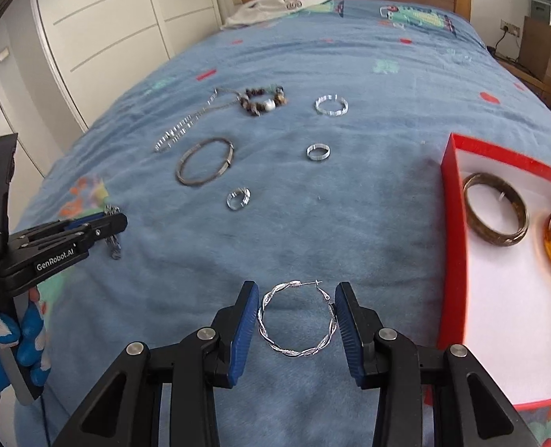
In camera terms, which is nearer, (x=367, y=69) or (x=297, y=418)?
(x=297, y=418)

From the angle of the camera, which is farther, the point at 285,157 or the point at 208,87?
the point at 208,87

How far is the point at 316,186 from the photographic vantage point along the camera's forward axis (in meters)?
0.188

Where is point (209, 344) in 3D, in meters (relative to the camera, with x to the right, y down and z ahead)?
(-0.022, 0.039, 0.070)

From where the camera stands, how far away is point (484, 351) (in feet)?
0.307

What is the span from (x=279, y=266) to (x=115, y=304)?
0.492 feet

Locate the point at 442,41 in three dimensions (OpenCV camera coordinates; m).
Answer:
(0.581, -0.671, 0.530)

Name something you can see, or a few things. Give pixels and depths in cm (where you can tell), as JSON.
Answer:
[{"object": "brown bangle", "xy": [494, 214]}, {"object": "red box", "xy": [455, 241], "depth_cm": 12.0}, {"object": "blanket", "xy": [370, 210], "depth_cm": 16.4}, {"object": "twisted hoop", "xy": [297, 319]}]

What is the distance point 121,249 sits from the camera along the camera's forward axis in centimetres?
20.4

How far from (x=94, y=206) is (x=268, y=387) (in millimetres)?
300

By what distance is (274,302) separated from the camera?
0.473 ft

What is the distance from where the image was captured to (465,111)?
230 mm

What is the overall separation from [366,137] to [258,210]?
4.96 inches

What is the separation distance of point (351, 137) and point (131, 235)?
23.5 cm

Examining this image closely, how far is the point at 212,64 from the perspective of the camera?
19.17 inches

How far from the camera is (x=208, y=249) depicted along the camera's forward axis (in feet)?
0.589

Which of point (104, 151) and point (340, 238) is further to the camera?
point (104, 151)

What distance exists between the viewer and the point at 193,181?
0.755ft
